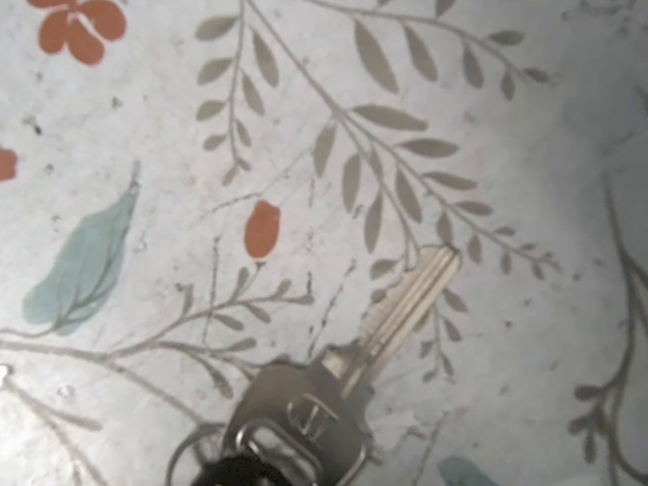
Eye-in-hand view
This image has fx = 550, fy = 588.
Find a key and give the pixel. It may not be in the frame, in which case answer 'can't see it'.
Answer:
320,423
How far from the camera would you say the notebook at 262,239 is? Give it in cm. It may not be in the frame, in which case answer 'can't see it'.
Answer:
can't see it
